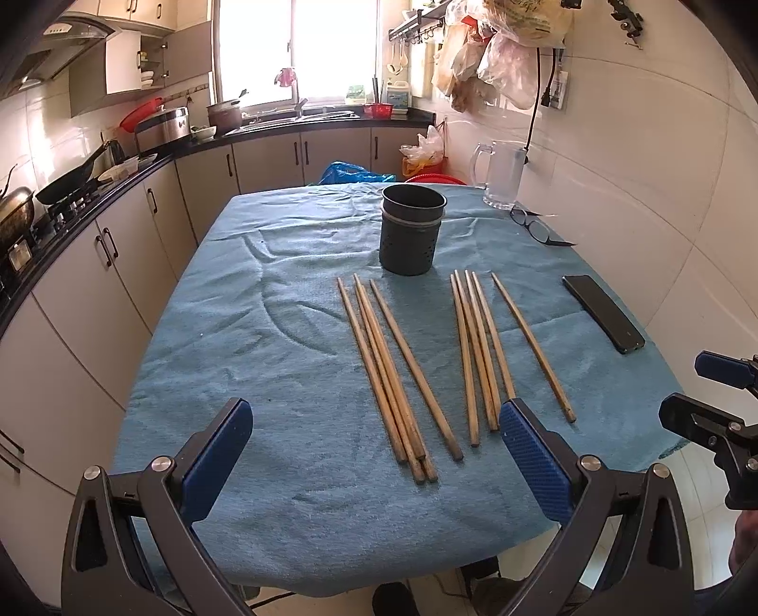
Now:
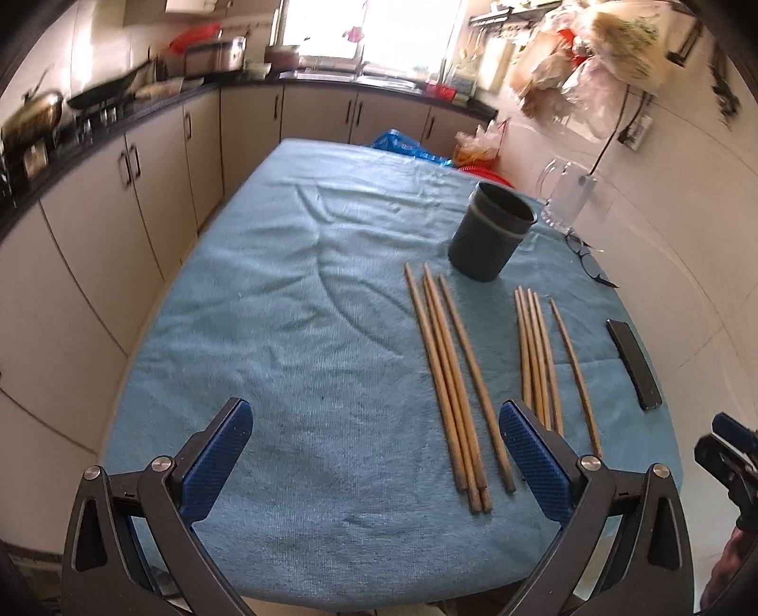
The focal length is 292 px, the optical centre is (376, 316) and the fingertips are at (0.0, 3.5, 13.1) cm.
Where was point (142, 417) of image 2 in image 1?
[136, 441]
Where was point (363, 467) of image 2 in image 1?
[305, 451]
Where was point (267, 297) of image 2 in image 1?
[223, 332]
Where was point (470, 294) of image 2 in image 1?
[403, 289]
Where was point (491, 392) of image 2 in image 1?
[426, 369]
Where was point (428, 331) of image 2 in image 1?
[359, 330]
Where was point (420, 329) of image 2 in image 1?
[352, 330]
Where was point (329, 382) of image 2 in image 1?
[273, 387]
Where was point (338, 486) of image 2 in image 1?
[285, 470]
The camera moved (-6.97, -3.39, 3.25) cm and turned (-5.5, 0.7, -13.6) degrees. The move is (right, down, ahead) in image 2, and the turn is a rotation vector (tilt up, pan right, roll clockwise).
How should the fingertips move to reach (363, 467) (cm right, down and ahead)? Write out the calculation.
Same point in image 1: (305, 451)
Lens distortion: too large to triangulate
Depth ≈ 18.0 cm
Right of the camera ≈ -0.9 cm
Down from the camera ≈ 10.3 cm
Offset = (right, down, depth) − fingertips = (-0.9, 10.3, 18.0) − (0.0, 3.5, 13.1) = (-0.9, 6.8, 4.9) cm
If I closed now, would that point be between the fingertips? no
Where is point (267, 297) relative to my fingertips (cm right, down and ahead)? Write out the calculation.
Same point in image 1: (223, 332)
Lens distortion: too large to triangulate
Depth ≈ 25.6 cm
Right of the camera ≈ -10.0 cm
Down from the camera ≈ -1.7 cm
Offset = (right, down, depth) − fingertips = (-10.0, -1.7, 25.6) − (0.0, 3.5, 13.1) = (-10.0, -5.2, 12.5) cm
If I closed now, would that point be between the fingertips? no
